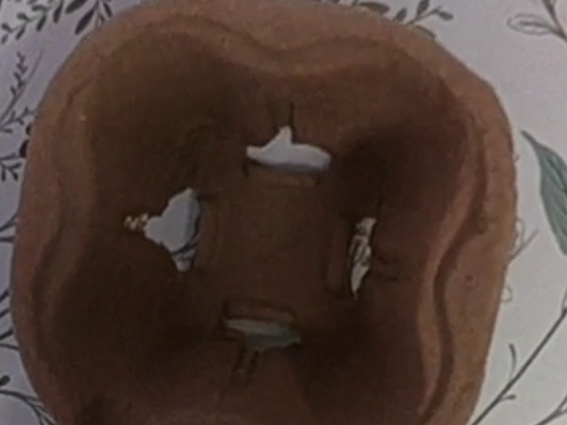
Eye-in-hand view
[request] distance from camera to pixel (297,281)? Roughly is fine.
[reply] The depth is 18 cm.
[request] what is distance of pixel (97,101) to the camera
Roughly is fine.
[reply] Approximately 14 cm.
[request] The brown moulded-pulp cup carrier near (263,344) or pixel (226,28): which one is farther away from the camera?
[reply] Farther: the brown moulded-pulp cup carrier near (263,344)
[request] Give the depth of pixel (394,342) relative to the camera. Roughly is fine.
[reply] About 14 cm from the camera.
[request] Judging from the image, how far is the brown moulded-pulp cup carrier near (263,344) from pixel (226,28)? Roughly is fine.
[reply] The distance is about 8 cm.
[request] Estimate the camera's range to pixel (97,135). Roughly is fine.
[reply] Close to 15 cm.
